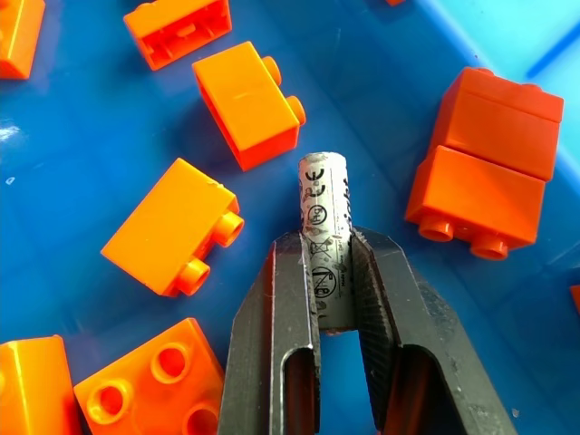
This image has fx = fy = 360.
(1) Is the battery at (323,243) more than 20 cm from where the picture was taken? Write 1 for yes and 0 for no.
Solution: 0
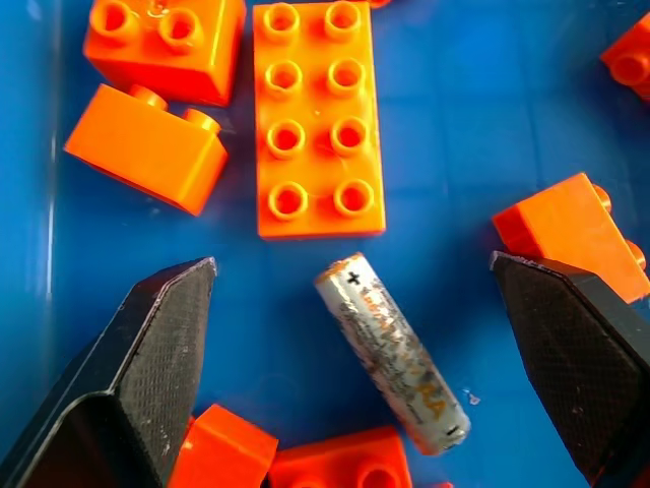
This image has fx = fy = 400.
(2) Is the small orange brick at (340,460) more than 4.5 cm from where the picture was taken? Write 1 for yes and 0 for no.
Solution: 1
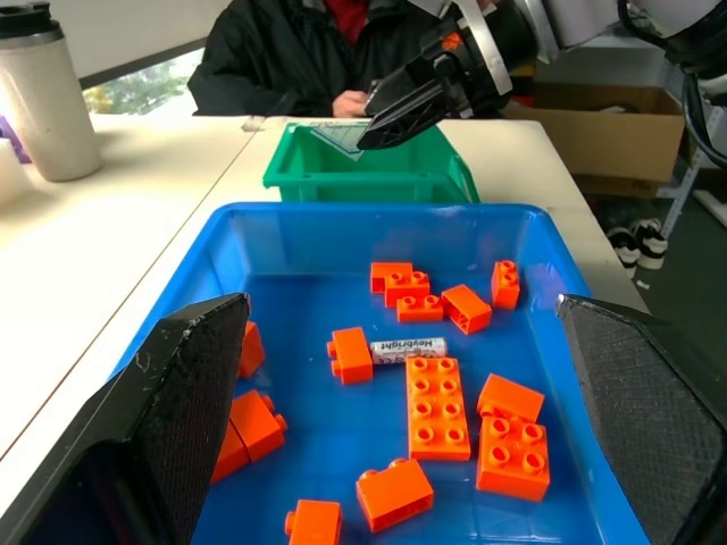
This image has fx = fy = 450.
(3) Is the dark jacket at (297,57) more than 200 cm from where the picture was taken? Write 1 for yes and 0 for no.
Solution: 0
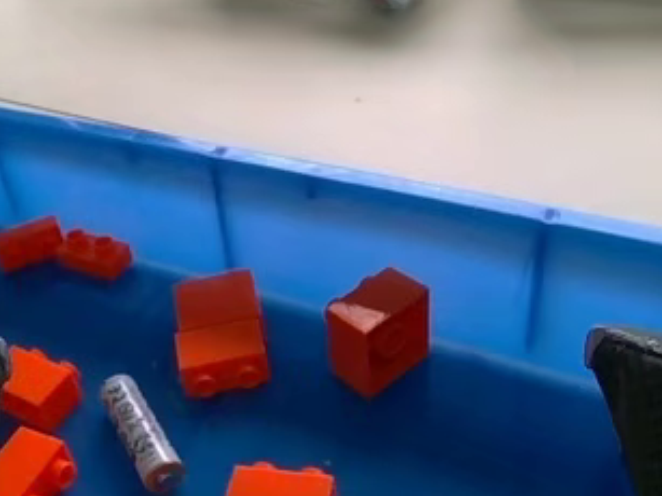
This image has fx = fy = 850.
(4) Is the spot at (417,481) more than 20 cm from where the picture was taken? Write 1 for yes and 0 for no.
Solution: 1
